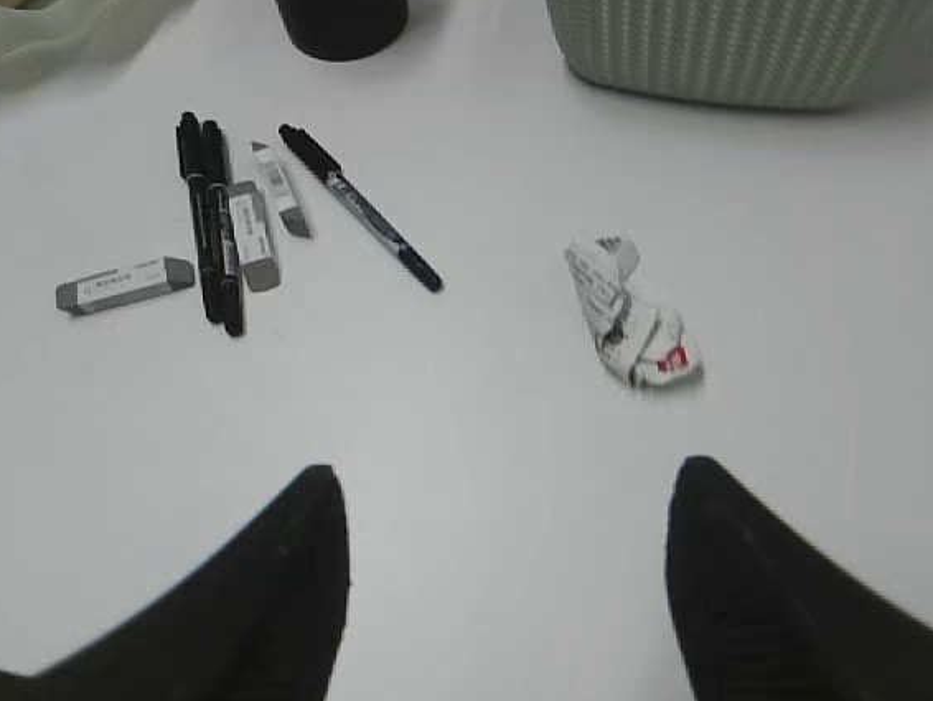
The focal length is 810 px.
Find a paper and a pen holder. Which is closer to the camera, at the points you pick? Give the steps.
Paper: pixel (645, 347), depth ~ 37.4 cm
Pen holder: pixel (335, 25), depth ~ 45.9 cm
Comparison: 37.4 < 45.9
Closer: paper
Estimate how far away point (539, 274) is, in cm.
40.2
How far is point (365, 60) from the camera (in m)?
0.48
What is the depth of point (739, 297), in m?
0.39
